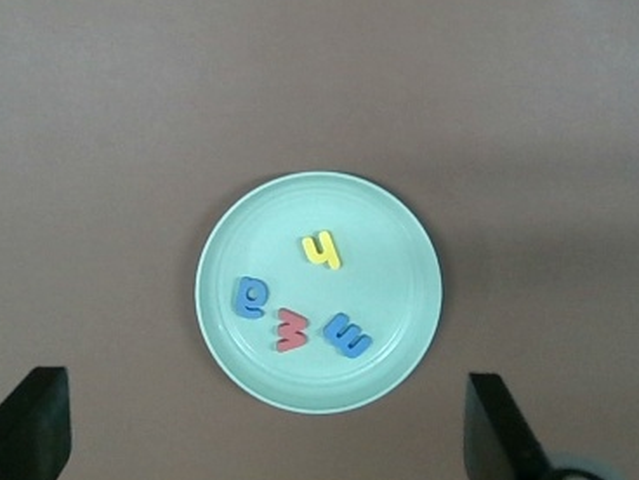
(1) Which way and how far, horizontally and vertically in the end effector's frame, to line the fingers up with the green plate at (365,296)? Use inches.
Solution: right 2.2 inches, then down 3.7 inches
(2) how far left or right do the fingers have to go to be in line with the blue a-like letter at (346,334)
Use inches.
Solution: right 1.5 inches
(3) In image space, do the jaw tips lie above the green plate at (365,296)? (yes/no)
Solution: no
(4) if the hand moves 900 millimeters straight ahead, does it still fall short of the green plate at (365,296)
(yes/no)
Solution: no
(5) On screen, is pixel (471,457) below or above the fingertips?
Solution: below
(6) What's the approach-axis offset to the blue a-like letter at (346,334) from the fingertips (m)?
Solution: 0.388 meters
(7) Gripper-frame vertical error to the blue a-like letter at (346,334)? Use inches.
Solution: down 4.9 inches
